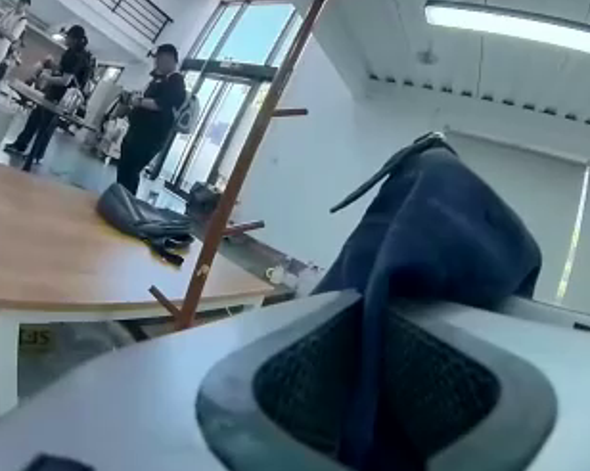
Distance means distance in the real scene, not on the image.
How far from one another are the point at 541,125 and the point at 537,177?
597mm

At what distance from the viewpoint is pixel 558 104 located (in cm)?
192.1

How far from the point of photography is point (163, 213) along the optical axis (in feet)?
5.034

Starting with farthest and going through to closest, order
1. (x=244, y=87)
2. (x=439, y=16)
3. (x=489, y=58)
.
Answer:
1. (x=244, y=87)
2. (x=489, y=58)
3. (x=439, y=16)

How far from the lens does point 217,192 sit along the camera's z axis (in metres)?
4.138

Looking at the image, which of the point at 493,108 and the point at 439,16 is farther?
the point at 493,108

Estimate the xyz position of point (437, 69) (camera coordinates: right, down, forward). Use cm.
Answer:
(143.6, -165.4, 236.8)

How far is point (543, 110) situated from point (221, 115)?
505.3cm

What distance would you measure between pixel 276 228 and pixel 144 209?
2516 mm

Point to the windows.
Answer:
[232,67]

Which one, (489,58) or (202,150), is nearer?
(489,58)

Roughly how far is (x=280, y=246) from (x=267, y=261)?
0.255 m

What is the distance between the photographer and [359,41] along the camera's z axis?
2.473m

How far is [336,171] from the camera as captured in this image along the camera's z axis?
350.3 centimetres

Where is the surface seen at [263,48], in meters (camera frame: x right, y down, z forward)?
(-0.740, -3.404, 4.721)

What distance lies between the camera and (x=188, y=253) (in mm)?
1334

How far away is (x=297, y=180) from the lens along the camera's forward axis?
3.763 meters

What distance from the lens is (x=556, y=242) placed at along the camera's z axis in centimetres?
240.1
